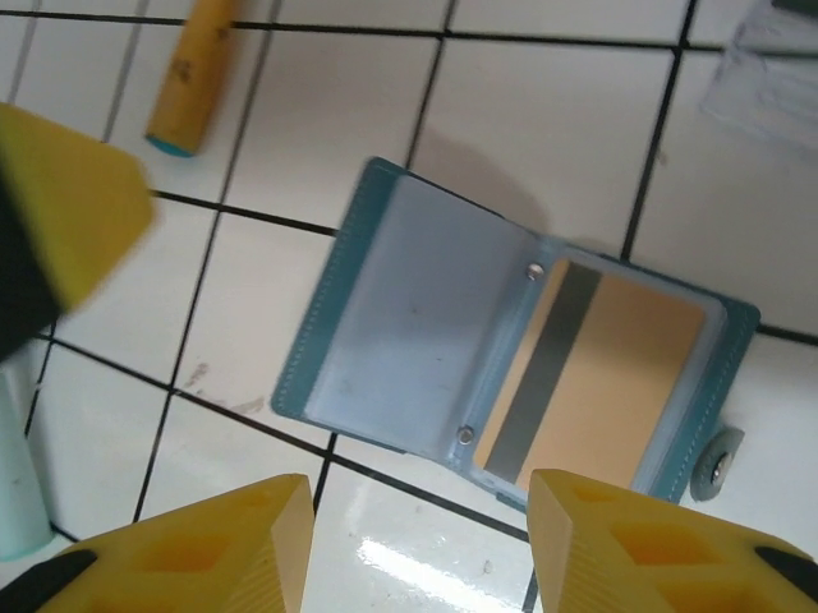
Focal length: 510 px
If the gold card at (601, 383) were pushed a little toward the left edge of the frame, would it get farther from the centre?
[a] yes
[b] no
b
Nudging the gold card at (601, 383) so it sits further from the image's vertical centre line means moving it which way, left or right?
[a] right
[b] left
a
